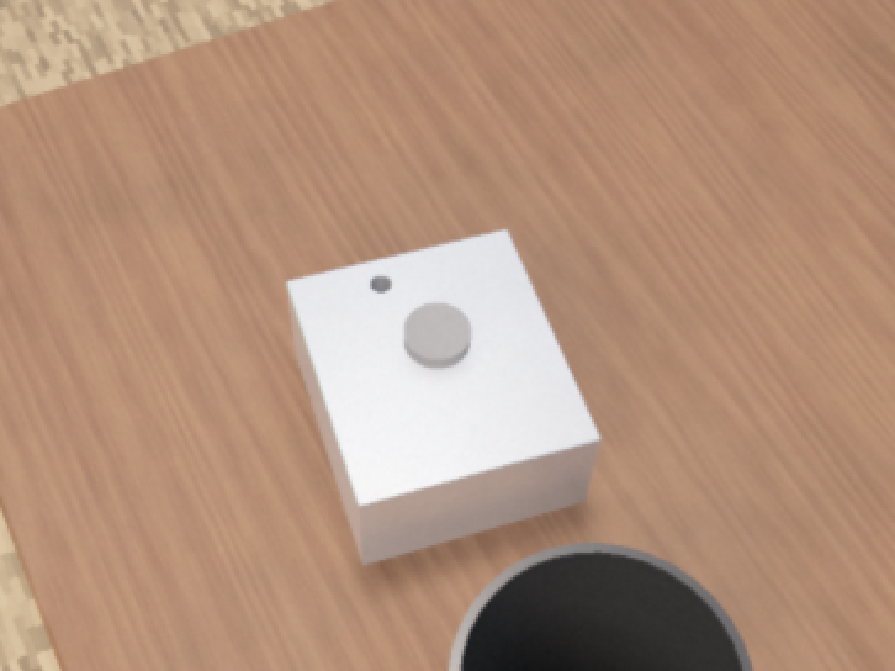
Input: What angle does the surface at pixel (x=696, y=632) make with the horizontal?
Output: 82 deg.
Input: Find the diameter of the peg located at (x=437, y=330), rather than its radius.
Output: 26 mm.
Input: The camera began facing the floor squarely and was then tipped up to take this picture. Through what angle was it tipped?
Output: 35 deg.
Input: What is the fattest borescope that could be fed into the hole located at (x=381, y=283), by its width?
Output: 9 mm.
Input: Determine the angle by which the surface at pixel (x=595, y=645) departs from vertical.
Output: 8 deg.
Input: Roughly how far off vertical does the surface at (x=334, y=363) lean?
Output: 90 deg.
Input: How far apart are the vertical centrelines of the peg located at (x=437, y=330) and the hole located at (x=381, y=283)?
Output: 34 mm.
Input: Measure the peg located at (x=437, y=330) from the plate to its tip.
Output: 7 mm.
